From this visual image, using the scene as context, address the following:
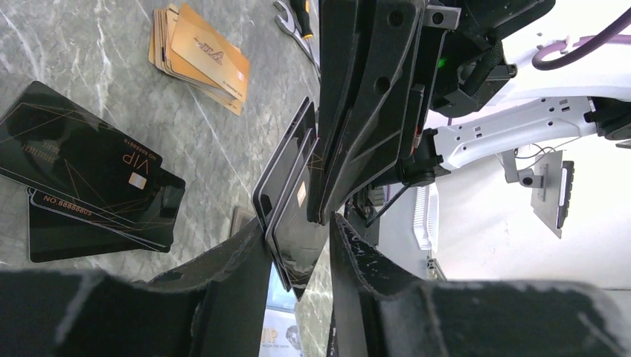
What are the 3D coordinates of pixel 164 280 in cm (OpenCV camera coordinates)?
(-3.4, 2.2, 7.1)

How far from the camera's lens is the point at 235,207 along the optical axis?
0.305 m

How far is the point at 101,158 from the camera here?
20.0cm

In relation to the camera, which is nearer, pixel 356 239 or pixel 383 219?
pixel 356 239

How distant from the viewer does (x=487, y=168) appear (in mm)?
1288

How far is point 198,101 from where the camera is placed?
29.0 centimetres

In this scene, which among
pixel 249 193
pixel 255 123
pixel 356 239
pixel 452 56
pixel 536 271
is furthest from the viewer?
pixel 536 271

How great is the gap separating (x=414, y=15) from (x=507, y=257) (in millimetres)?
2126

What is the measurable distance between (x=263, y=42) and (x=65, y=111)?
267 mm

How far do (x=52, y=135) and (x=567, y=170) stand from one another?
33.03 inches

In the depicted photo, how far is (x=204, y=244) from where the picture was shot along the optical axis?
0.265 meters

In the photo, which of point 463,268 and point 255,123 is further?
point 463,268

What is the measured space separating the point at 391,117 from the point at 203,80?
0.171 metres

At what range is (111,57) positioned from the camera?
0.227 meters

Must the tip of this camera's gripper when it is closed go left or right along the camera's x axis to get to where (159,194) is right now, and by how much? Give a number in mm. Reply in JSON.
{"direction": "left", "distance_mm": 106}

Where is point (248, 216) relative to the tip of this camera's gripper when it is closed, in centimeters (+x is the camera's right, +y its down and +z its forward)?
(-5.8, 1.8, 16.2)

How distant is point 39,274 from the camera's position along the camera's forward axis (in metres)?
0.034

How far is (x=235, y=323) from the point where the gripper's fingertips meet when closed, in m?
0.076

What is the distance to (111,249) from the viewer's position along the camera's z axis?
0.200 metres

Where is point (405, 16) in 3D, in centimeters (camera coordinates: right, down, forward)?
(4.5, -8.1, 15.8)

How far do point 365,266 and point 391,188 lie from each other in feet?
1.816

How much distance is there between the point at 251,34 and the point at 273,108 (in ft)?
0.299

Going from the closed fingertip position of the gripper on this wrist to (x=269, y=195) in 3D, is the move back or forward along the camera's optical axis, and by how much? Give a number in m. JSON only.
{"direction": "back", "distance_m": 0.034}

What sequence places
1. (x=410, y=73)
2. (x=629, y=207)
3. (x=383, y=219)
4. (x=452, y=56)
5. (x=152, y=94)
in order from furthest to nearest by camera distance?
1. (x=629, y=207)
2. (x=383, y=219)
3. (x=452, y=56)
4. (x=152, y=94)
5. (x=410, y=73)

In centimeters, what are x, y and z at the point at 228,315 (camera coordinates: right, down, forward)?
(-1.9, 2.9, 7.0)

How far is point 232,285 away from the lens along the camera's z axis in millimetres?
73
